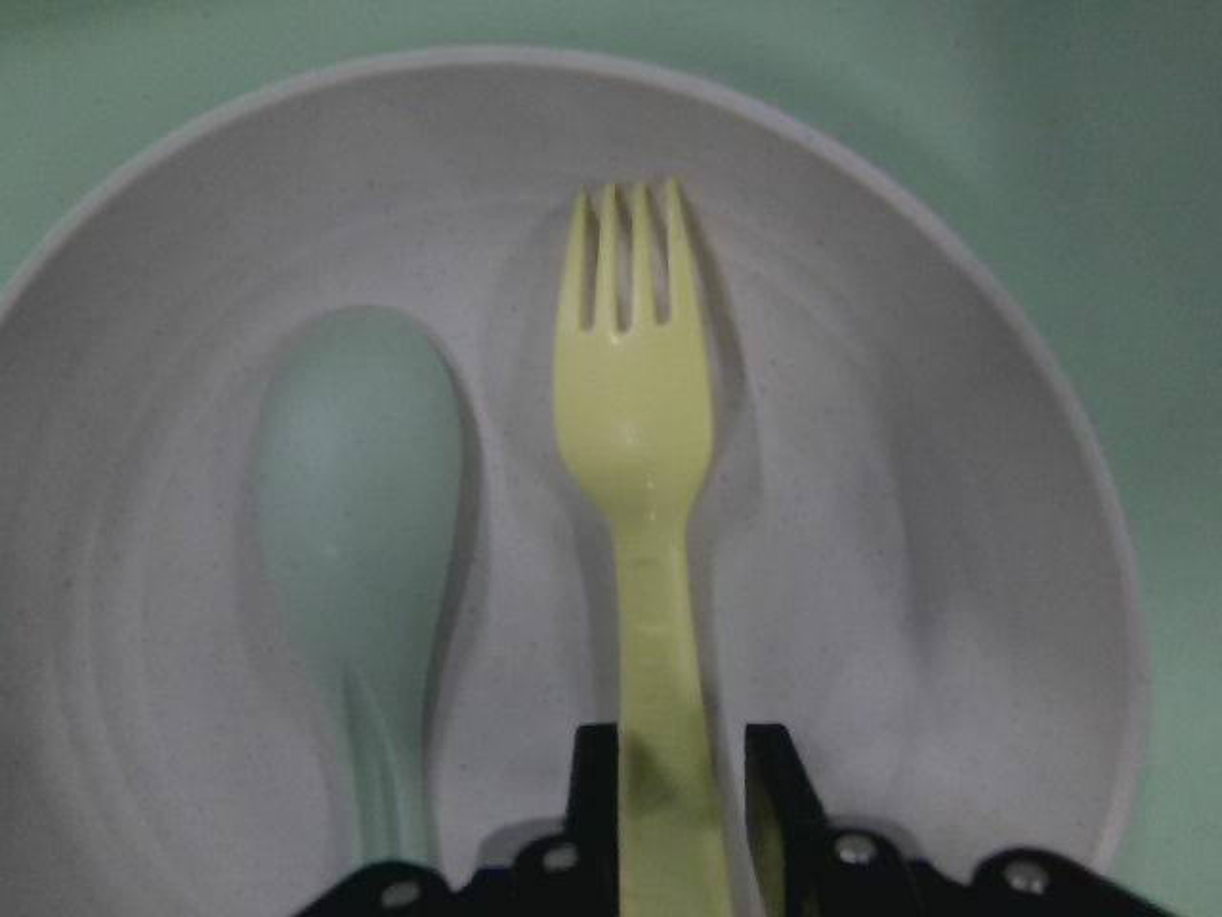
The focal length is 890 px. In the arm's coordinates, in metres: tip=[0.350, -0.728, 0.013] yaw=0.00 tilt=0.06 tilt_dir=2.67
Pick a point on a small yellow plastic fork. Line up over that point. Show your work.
Small yellow plastic fork: at (631, 383)
Spot straight below the gripper: (681, 780)
Offset right in the image: about -0.007 m
Offset up in the image: about 0.071 m
Image right, in the arm's axes = (cos(yaw), sin(yaw)) = (cos(0.00), sin(0.00)) = (1.000, 0.000)
Image up, in the arm's axes = (-sin(yaw), cos(yaw)) = (0.000, 1.000)
Move = offset right * image right + offset up * image up = -0.007 * (1.000, 0.000) + 0.071 * (0.000, 1.000) = (-0.007, 0.071) m
New position = tip + move = (0.350, -0.728) + (-0.007, 0.071) = (0.343, -0.657) m
Distance to move = sqrt((-0.007)^2 + 0.071^2) = 0.071 m
Already lined up (within 0.02 m)? 0.071 >= 0.02, so no
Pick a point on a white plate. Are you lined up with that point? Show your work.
White plate: at (913, 574)
Spot straight below the gripper: (681, 780)
Offset right in the image: about 0.041 m
Offset up in the image: about 0.037 m
Image right, in the arm's axes = (cos(yaw), sin(yaw)) = (cos(0.00), sin(0.00)) = (1.000, 0.000)
Image up, in the arm's axes = (-sin(yaw), cos(yaw)) = (0.000, 1.000)
Move = offset right * image right + offset up * image up = 0.041 * (1.000, 0.000) + 0.037 * (0.000, 1.000) = (0.041, 0.037) m
New position = tip + move = (0.350, -0.728) + (0.041, 0.037) = (0.391, -0.691) m
Distance to move = sqrt(0.041^2 + 0.037^2) = 0.055 m
Lined up (within 0.02 m)? 0.055 >= 0.02, so no
